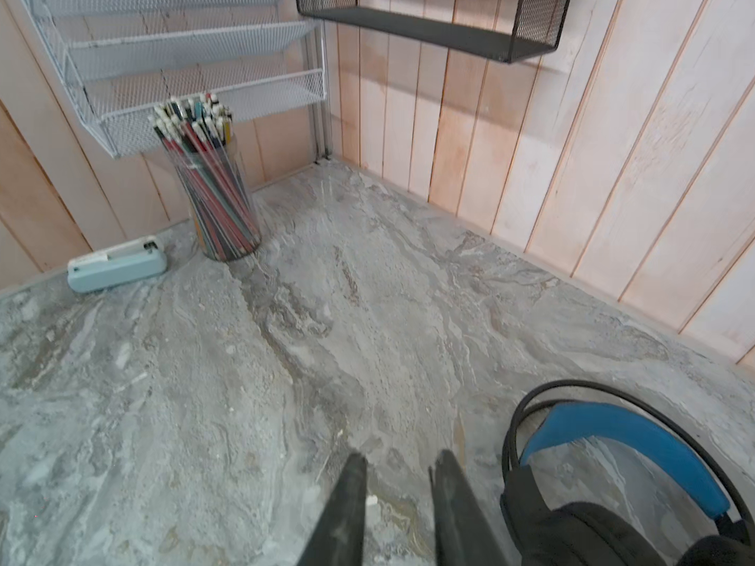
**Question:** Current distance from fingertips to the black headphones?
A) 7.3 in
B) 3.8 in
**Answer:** A

